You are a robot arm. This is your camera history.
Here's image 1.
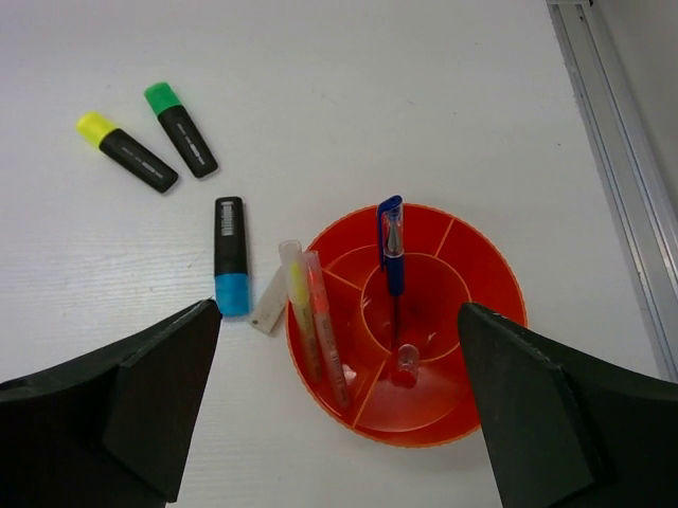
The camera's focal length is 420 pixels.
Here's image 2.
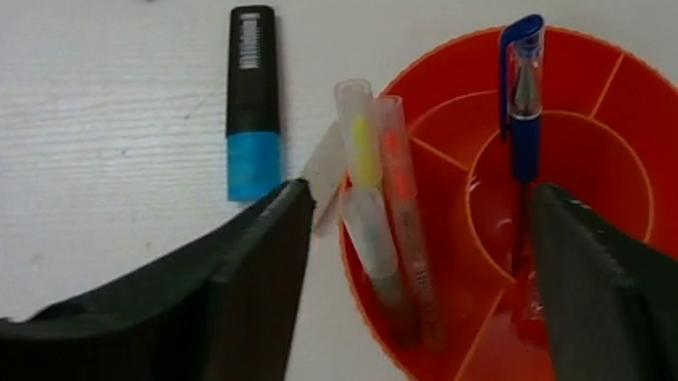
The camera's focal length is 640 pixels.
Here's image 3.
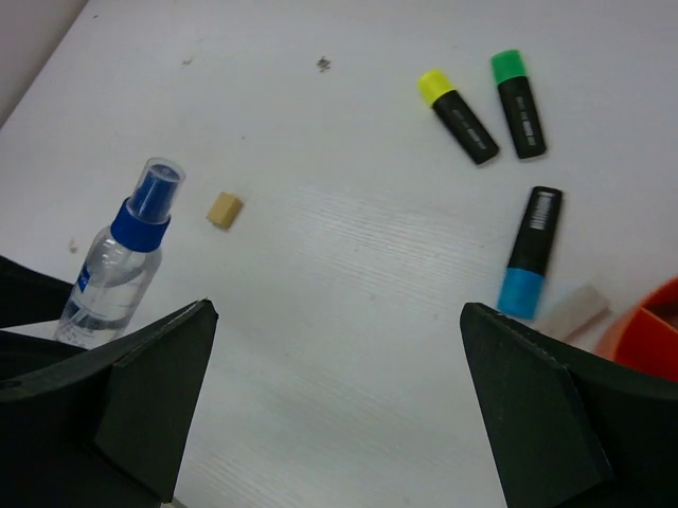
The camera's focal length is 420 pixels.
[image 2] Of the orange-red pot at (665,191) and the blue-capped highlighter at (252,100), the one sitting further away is the blue-capped highlighter.
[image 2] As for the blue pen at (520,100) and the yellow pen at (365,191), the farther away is the yellow pen.
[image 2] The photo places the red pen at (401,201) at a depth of 240 mm.
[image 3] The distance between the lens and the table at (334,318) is 351 mm.
